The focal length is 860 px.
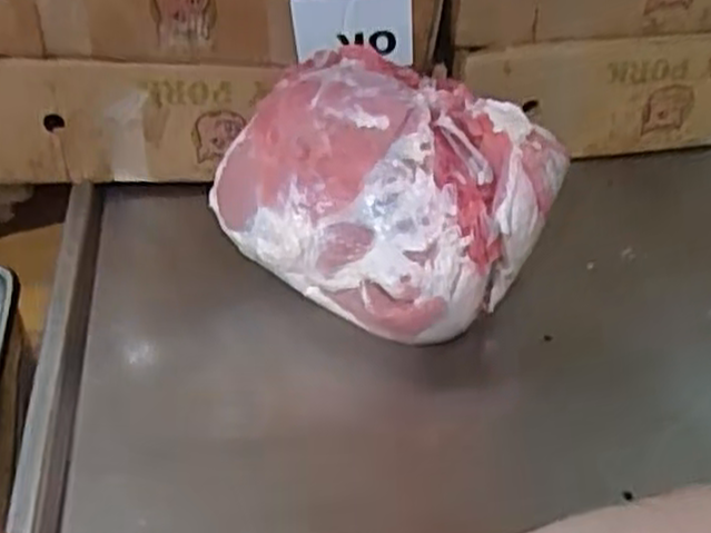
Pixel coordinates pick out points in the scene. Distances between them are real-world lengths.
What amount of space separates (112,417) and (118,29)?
1.726ft

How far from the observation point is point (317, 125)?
2.867 ft

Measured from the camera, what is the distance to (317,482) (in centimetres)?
121.0

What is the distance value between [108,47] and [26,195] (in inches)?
48.81

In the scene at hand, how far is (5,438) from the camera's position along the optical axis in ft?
4.206

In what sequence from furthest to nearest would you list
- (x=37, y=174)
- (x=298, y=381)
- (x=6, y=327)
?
(x=6, y=327), (x=37, y=174), (x=298, y=381)

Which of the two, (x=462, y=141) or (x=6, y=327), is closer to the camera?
(x=462, y=141)

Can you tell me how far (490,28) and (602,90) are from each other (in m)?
0.172

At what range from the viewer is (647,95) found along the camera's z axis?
3.774 feet

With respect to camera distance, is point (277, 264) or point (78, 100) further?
point (78, 100)

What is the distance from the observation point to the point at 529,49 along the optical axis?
3.539 feet

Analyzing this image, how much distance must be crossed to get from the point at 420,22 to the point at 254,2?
0.198 meters

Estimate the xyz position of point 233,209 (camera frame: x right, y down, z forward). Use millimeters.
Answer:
(-130, -60, 925)

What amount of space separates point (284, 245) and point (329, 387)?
212mm

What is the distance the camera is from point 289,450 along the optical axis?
1.218 meters

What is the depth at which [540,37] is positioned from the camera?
111.9cm

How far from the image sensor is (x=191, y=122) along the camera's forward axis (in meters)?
1.068

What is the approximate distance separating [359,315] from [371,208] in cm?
11.1

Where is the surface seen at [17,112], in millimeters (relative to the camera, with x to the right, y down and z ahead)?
(-397, -180, 1033)

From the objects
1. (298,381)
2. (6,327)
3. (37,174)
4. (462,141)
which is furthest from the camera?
(6,327)

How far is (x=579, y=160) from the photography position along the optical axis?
1.201m

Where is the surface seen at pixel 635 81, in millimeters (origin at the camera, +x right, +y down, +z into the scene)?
(371, -244, 1133)

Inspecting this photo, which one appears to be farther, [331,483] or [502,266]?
[331,483]
